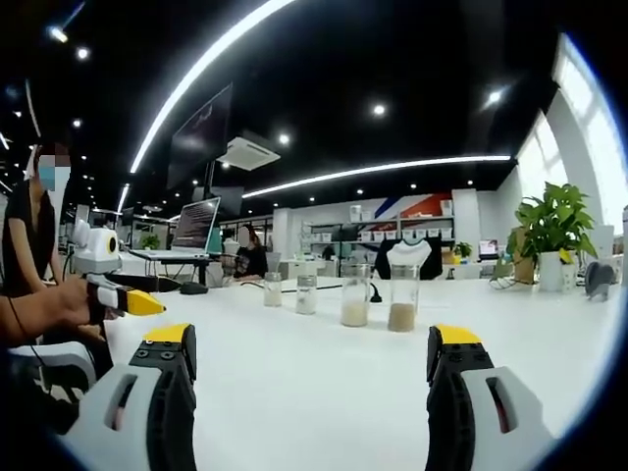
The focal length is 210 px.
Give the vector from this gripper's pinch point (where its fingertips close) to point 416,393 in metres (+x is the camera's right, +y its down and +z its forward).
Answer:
(0.090, 0.098, 0.009)

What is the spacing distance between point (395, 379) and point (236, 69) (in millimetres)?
2749

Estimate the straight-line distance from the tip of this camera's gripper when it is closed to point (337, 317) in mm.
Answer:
331

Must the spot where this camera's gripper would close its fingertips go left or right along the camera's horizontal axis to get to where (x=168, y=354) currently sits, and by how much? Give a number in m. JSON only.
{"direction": "left", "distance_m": 0.078}

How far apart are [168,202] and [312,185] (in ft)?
14.297

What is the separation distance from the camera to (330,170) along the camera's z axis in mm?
4550

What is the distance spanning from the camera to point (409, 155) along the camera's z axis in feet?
11.960

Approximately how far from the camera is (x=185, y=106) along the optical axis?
2.142 meters

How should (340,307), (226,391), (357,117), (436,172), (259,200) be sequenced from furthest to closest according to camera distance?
1. (259,200)
2. (436,172)
3. (357,117)
4. (340,307)
5. (226,391)

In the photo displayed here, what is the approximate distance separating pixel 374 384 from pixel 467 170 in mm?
5295

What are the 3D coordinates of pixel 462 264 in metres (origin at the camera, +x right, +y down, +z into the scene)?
(1.998, 0.384, 2.196)

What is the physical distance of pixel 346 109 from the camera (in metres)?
2.530

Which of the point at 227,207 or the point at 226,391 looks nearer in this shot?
the point at 226,391

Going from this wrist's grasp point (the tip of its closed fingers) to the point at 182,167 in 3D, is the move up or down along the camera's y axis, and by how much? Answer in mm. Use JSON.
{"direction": "up", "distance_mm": 392}

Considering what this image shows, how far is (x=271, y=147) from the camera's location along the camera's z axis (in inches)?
122.47

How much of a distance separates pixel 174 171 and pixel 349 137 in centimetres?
305.0

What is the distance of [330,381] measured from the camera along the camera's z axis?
0.597ft

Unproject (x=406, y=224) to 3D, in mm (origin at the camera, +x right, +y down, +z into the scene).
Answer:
(2363, -281, 4778)

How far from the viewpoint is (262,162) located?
3461 mm

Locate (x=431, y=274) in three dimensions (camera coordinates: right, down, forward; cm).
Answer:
(66.4, 21.5, 100.1)

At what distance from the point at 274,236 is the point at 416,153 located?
4.268 m

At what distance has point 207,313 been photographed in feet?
1.291

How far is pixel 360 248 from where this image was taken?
210.55 inches

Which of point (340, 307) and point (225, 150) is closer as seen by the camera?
point (340, 307)

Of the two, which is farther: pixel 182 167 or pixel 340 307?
pixel 182 167

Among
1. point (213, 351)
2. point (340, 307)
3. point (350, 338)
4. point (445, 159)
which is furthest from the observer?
point (445, 159)

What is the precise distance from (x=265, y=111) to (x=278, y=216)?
362.3 cm
